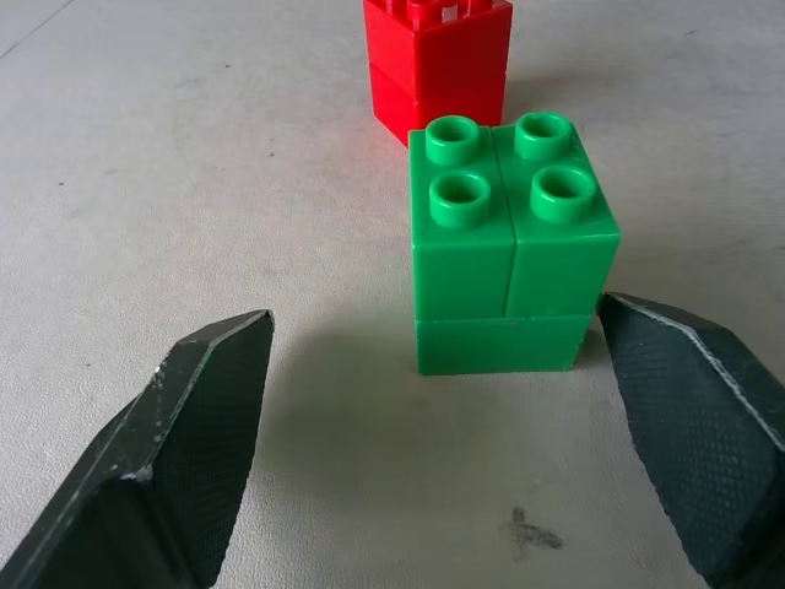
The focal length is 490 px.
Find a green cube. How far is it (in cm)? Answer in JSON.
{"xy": [461, 226], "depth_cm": 7.7}
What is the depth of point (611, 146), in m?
0.141
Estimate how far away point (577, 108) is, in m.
0.154
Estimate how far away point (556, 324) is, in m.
0.088
